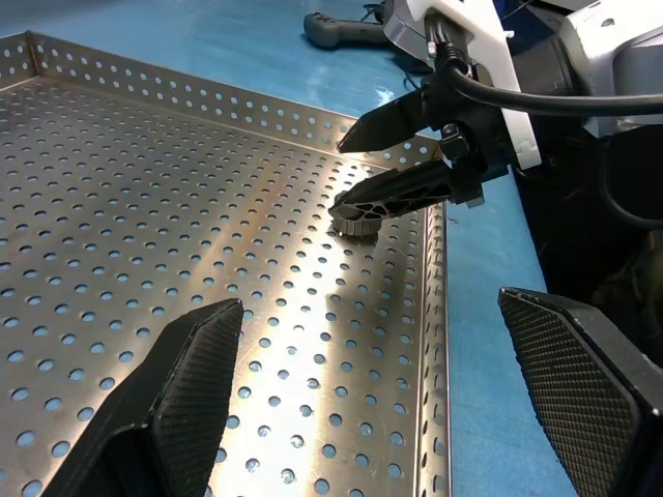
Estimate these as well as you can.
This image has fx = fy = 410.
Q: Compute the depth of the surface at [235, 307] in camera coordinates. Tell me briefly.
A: Somewhere near 0.100 m.
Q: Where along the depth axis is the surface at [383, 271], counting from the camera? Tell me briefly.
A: The surface at [383, 271] sits about 0.264 m away.
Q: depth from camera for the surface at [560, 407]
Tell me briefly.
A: Roughly 0.078 m.
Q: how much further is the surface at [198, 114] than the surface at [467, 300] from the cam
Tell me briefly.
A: Approximately 0.108 m.
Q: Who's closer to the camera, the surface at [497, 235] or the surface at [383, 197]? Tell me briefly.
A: It's the surface at [383, 197].
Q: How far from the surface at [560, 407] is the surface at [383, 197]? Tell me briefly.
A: I'd say 0.167 m.
